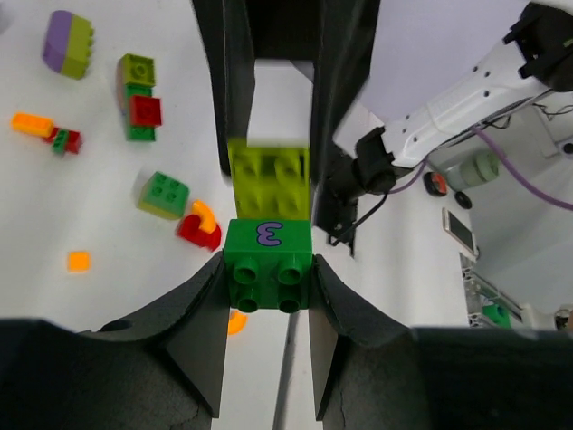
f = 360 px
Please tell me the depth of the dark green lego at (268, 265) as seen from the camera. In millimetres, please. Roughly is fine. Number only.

127

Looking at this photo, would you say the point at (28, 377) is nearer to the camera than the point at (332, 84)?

Yes

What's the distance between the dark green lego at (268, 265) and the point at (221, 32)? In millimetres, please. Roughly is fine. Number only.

88

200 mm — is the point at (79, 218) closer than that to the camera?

No

